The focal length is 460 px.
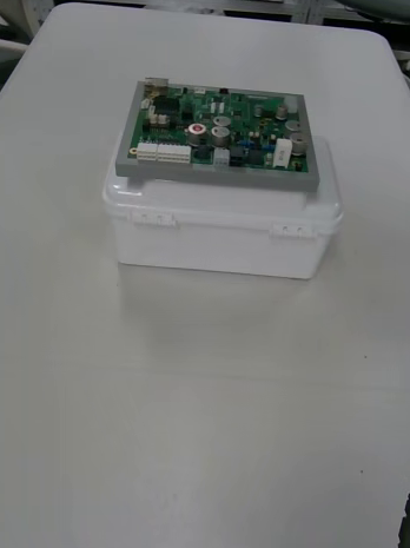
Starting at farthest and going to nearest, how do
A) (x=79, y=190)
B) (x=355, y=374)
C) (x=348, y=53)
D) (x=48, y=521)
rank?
(x=348, y=53)
(x=79, y=190)
(x=355, y=374)
(x=48, y=521)

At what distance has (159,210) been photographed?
470 millimetres

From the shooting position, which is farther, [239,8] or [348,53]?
[239,8]

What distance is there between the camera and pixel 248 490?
0.40 m

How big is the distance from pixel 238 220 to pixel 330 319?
0.535 ft

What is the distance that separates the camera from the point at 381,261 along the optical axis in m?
0.60

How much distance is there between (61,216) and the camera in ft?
2.02

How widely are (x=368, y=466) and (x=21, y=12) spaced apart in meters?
1.48

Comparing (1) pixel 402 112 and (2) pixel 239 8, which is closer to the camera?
(1) pixel 402 112

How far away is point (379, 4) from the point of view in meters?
1.91

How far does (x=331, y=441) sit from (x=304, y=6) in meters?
2.77

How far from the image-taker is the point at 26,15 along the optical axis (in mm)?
1362

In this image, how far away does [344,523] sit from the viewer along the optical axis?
1.255 ft

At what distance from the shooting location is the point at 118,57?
930 mm

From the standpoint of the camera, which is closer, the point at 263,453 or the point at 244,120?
the point at 263,453

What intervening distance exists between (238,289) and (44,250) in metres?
0.24

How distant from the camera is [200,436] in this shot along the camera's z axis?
0.43m

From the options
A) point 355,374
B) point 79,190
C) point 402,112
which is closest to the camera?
point 355,374

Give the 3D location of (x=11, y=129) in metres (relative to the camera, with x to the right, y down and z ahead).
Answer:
(-0.304, -0.227, 0.739)

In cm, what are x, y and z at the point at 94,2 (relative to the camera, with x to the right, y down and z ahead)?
(-61.8, -152.0, 267.6)

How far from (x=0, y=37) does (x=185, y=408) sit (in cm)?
138.6

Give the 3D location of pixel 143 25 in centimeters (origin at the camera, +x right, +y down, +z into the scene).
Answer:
(-13.5, -54.3, 103.9)

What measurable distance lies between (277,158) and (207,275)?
0.569 ft
